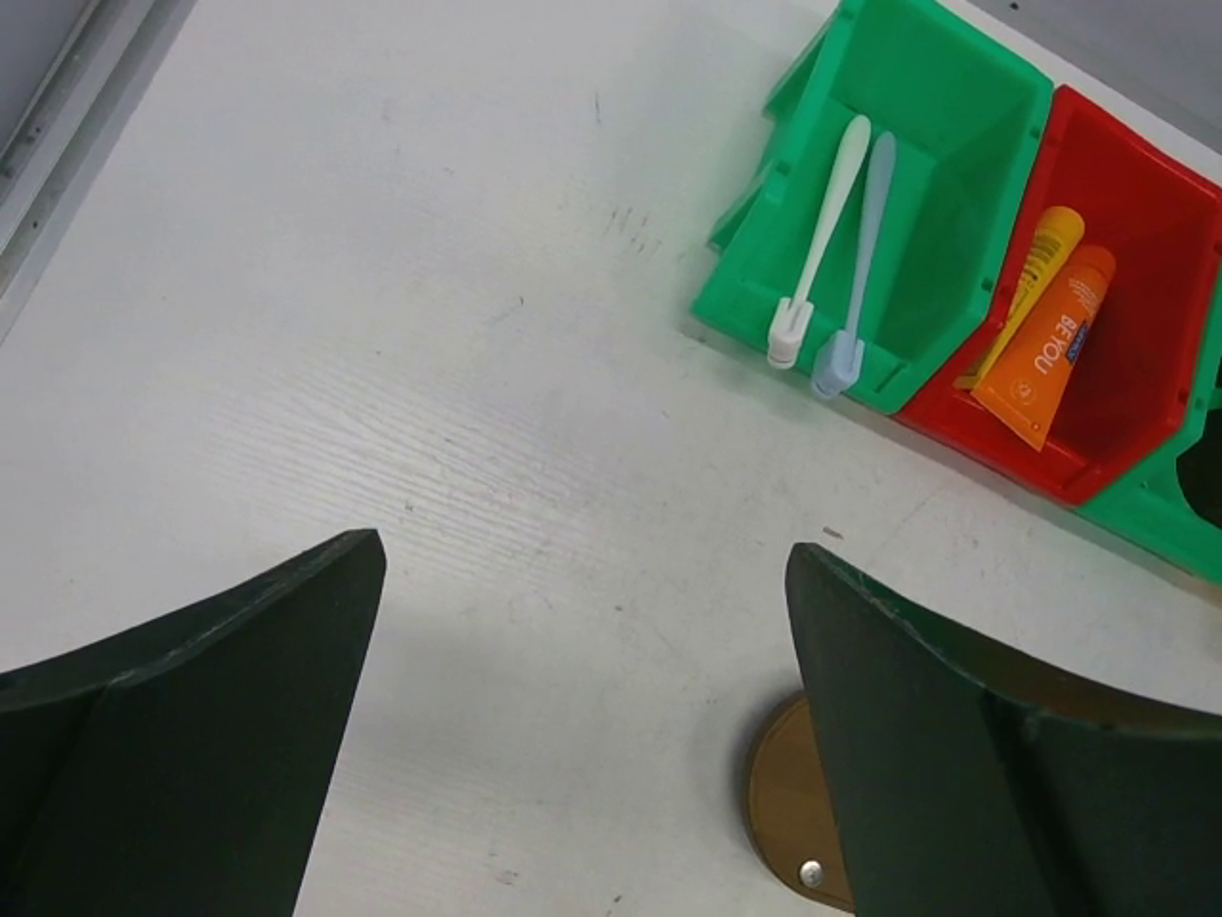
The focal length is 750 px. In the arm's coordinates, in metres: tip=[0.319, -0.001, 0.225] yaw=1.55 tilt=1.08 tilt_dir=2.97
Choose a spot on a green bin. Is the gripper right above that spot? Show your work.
Green bin: at (961, 104)
Spot straight below the gripper: (480, 576)
Gap right in the picture ~ 0.238 m
Gap up in the picture ~ 0.249 m
Picture right, in the arm's axes = (cos(yaw), sin(yaw)) = (cos(1.55), sin(1.55)) = (0.021, 1.000)
Picture up, in the arm's axes = (-sin(yaw), cos(yaw)) = (-1.000, 0.021)
Move = gap right * picture right + gap up * picture up = 0.238 * (0.021, 1.000) + 0.249 * (-1.000, 0.021) = (-0.244, 0.243) m
Target = tip + move = (0.319, -0.001) + (-0.244, 0.243) = (0.075, 0.242) m
Distance to move = sqrt((-0.244)**2 + 0.243**2) = 0.344 m
Lined up (within 0.02 m)? 0.344 >= 0.02, so no
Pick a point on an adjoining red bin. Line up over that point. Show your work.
Adjoining red bin: at (1148, 209)
Spot straight below the gripper: (480, 576)
Gap right in the picture ~ 0.352 m
Gap up in the picture ~ 0.202 m
Picture right, in the arm's axes = (cos(yaw), sin(yaw)) = (cos(1.55), sin(1.55)) = (0.021, 1.000)
Picture up, in the arm's axes = (-sin(yaw), cos(yaw)) = (-1.000, 0.021)
Move = gap right * picture right + gap up * picture up = 0.352 * (0.021, 1.000) + 0.202 * (-1.000, 0.021) = (-0.195, 0.356) m
Target = tip + move = (0.319, -0.001) + (-0.195, 0.356) = (0.124, 0.355) m
Distance to move = sqrt((-0.195)**2 + 0.356**2) = 0.406 m
Already lined up (within 0.02 m)? 0.406 >= 0.02, so no
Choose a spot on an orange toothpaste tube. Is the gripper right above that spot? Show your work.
Orange toothpaste tube: at (1020, 390)
Spot straight below the gripper: (480, 576)
Gap right in the picture ~ 0.268 m
Gap up in the picture ~ 0.097 m
Picture right, in the arm's axes = (cos(yaw), sin(yaw)) = (cos(1.55), sin(1.55)) = (0.021, 1.000)
Picture up, in the arm's axes = (-sin(yaw), cos(yaw)) = (-1.000, 0.021)
Move = gap right * picture right + gap up * picture up = 0.268 * (0.021, 1.000) + 0.097 * (-1.000, 0.021) = (-0.091, 0.270) m
Target = tip + move = (0.319, -0.001) + (-0.091, 0.270) = (0.228, 0.269) m
Distance to move = sqrt((-0.091)**2 + 0.270**2) = 0.285 m
Lined up (within 0.02 m)? 0.285 >= 0.02, so no
